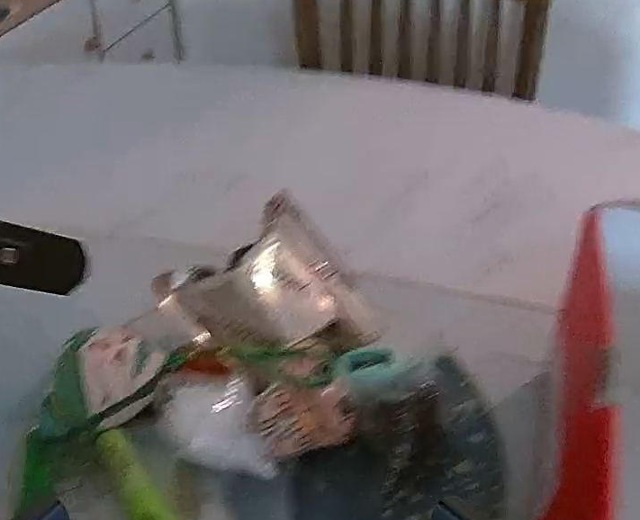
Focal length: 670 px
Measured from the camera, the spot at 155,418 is 0.34 m away.
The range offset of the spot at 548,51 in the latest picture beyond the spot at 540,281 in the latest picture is 0.81 m.
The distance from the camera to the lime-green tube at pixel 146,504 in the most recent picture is 0.28 m.
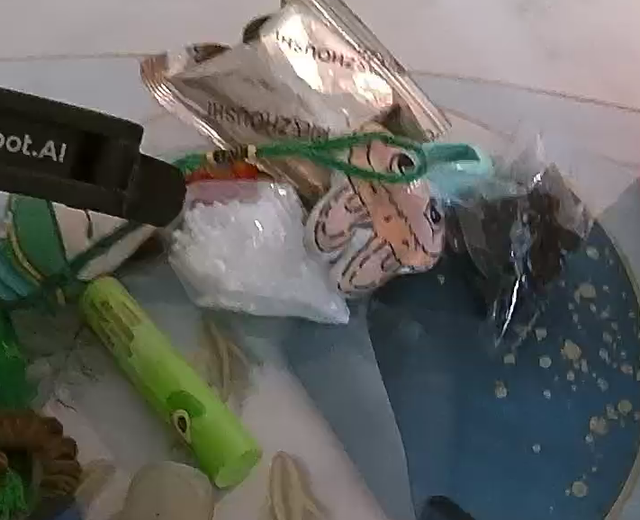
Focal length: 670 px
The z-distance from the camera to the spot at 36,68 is 0.34 m.
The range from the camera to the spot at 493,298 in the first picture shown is 0.41 m.
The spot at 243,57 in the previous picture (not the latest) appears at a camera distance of 1.41 m.
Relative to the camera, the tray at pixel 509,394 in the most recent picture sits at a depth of 0.21 m.
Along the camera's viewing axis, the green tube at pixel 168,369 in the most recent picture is 0.20 m out.
